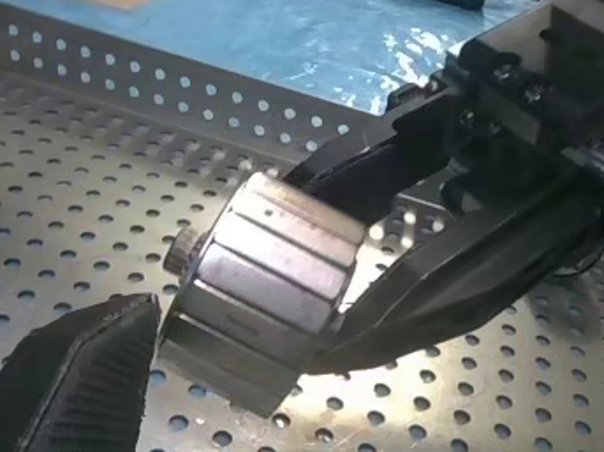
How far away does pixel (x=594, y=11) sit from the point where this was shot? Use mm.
158 mm.
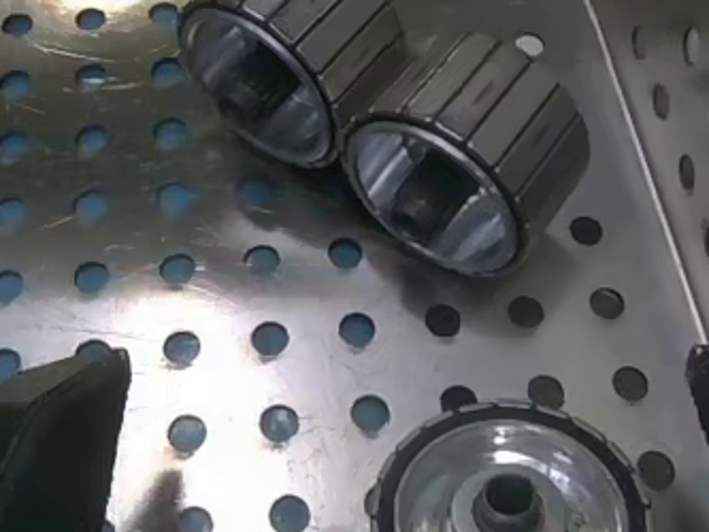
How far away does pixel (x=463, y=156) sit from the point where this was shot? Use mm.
125 mm.
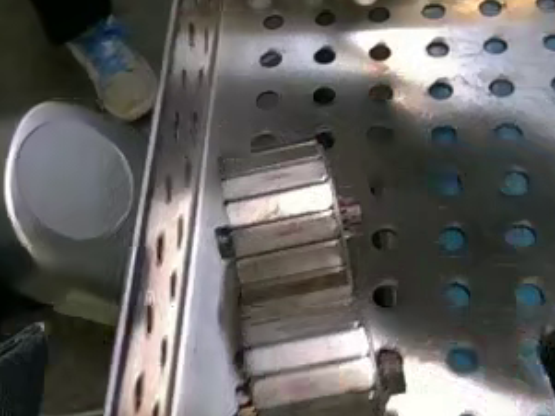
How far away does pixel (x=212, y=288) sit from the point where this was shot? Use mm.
160 mm.
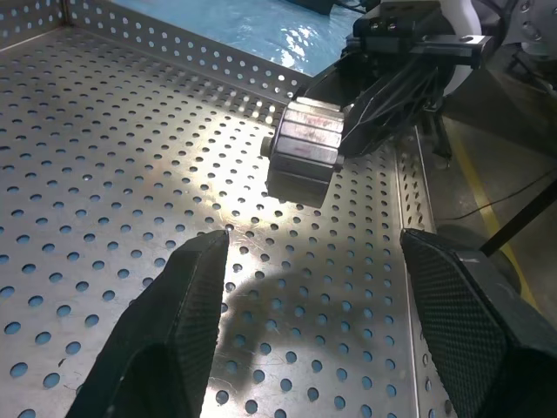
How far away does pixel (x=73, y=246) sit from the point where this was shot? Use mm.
195 mm.
